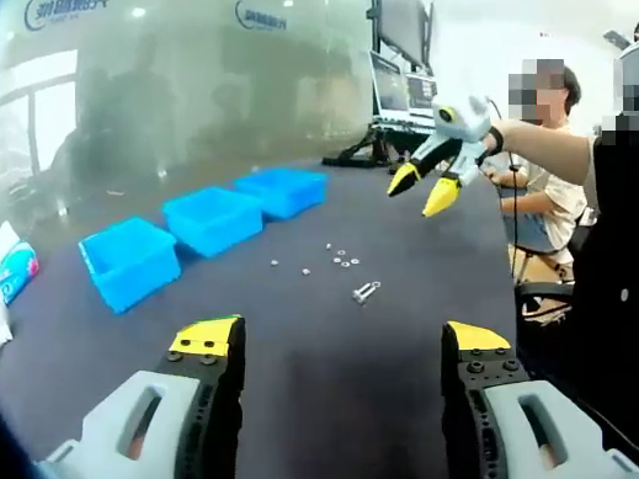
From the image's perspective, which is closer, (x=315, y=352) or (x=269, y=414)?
(x=269, y=414)

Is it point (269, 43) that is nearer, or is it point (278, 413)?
point (278, 413)

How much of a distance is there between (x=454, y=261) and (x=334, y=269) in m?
0.149

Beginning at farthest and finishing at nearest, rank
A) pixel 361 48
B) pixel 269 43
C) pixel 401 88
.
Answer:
pixel 361 48 → pixel 401 88 → pixel 269 43

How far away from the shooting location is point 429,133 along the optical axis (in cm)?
70.0

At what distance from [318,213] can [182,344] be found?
0.394m

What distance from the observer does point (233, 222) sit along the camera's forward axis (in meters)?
0.353

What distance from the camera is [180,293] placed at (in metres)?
0.268

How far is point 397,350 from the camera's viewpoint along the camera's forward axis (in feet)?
0.624

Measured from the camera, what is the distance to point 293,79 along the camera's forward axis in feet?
2.620

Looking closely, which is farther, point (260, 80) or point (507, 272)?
point (260, 80)

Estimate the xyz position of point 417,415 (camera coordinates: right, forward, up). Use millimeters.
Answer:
(60, 135, -119)

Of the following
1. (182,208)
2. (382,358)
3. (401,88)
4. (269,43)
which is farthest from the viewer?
(401,88)

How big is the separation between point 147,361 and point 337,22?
4.200ft

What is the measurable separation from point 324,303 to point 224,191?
300 millimetres

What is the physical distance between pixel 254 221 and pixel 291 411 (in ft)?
0.946

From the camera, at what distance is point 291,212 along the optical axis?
17.62 inches

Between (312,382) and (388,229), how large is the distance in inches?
10.63

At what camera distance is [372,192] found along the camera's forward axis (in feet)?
1.806

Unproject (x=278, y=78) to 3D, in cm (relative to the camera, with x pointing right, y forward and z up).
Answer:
(-15.0, 74.8, 53.1)

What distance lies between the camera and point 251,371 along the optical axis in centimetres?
18.1

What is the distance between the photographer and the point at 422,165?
338 millimetres

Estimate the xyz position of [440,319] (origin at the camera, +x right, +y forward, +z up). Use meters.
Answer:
(0.107, 0.213, -0.075)
